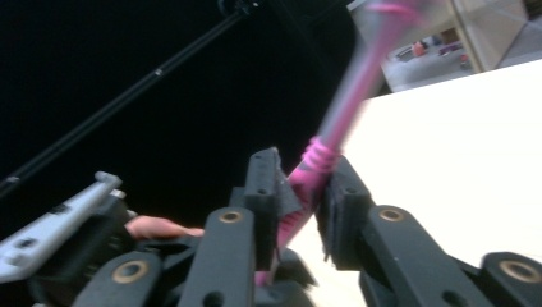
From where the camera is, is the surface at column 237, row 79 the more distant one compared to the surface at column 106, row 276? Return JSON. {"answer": true}
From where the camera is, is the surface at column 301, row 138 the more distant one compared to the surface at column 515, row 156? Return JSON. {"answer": true}
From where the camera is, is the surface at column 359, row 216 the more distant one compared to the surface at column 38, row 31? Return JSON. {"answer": false}
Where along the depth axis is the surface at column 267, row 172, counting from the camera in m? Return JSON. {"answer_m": 0.087}
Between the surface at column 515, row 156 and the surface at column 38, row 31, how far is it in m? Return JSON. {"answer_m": 1.461}
